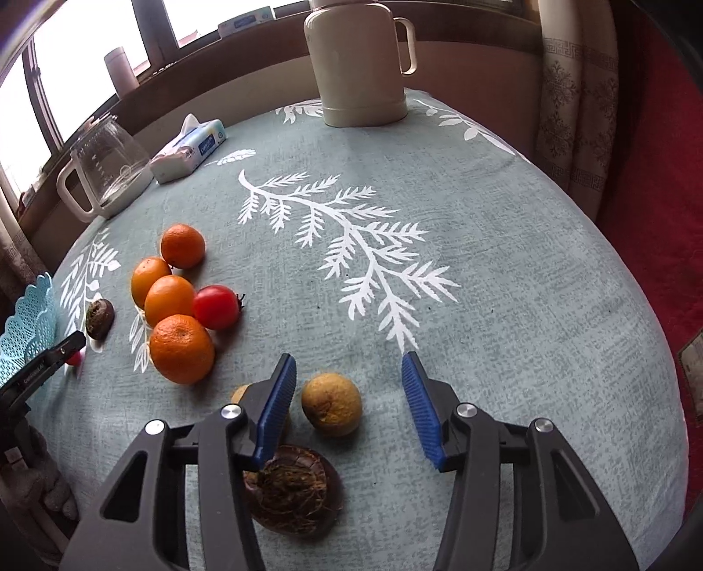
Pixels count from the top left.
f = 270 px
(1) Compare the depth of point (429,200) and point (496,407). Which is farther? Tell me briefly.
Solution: Point (429,200) is the farther one.
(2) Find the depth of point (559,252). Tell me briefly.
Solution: 13.7 cm, roughly.
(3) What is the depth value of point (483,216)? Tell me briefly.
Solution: 17.1 cm from the camera.
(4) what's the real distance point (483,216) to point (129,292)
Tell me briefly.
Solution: Best guess: 31.8 cm.
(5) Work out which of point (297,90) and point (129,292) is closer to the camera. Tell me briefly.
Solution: Point (129,292) is closer.
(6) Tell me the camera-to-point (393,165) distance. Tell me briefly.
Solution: I'd estimate 22.9 cm.
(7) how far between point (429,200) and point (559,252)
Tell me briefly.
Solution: Best guess: 10.3 cm.
